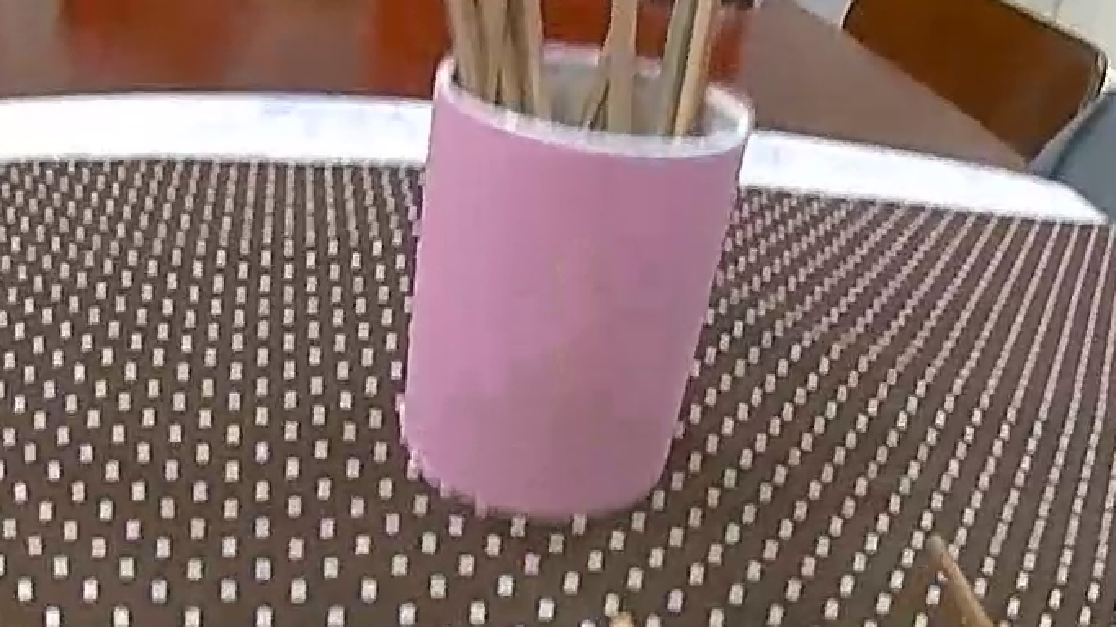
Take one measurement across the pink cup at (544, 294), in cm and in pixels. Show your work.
Real size ≈ 7.5 cm
Edges: (415, 282), (706, 311)
Size in pixels = sqrt((706 - 415)^2 + (311 - 282)^2) = 292 px
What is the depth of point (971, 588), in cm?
27.9
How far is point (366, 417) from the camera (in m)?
0.301
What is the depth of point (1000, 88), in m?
0.895
